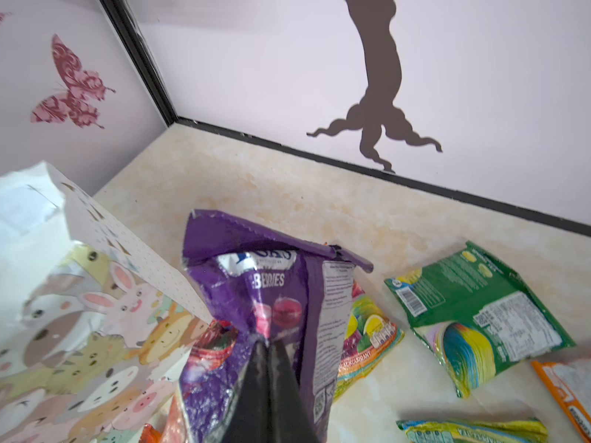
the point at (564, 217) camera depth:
44.1 cm.
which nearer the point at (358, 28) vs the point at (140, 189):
The point at (358, 28).
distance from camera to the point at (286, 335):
9.5 cm.
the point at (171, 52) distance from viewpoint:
57.6 cm.
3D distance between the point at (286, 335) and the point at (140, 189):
60.0 cm.
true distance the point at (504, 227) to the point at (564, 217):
10.4 cm.
